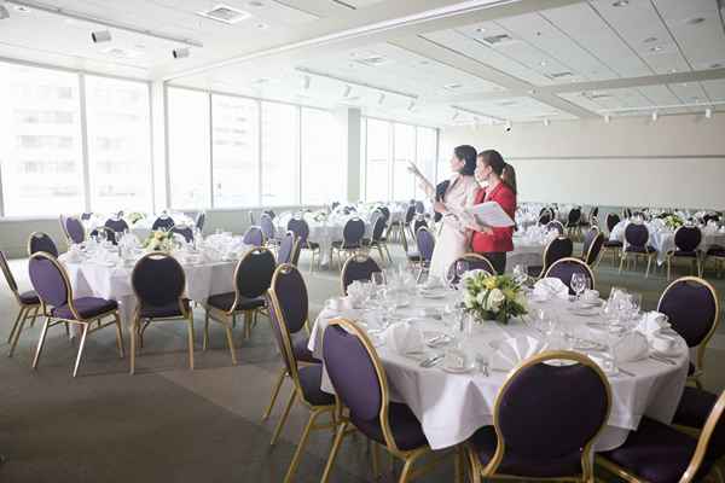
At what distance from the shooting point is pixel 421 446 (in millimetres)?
2283

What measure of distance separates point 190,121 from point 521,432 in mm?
12631

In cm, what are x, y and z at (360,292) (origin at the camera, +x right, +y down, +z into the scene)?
(-1, 32, 327)

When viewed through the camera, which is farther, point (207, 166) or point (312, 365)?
point (207, 166)

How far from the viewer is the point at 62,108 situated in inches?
422

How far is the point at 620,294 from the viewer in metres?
3.11

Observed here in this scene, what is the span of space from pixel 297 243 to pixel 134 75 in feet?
25.7

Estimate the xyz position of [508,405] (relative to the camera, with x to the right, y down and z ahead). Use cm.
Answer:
(56, 63, 199)

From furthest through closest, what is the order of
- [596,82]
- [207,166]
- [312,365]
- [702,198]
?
[702,198]
[207,166]
[596,82]
[312,365]

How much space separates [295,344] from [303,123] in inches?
505

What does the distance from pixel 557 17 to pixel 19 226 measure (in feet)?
33.6

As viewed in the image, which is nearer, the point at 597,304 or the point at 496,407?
the point at 496,407

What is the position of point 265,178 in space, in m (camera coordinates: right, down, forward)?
(-2.77, -1.81, 14.80)

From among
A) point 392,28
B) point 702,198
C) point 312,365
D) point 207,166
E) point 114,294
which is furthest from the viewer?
point 702,198

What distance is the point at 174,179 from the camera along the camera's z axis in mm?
12438

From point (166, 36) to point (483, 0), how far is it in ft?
16.6

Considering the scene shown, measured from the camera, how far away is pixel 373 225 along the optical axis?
380 inches

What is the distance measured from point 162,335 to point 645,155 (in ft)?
53.2

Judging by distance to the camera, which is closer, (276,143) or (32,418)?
(32,418)

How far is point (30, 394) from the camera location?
3.87 meters

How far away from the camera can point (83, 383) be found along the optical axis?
161 inches

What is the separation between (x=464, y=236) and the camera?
4461 mm

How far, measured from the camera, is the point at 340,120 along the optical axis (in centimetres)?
1538
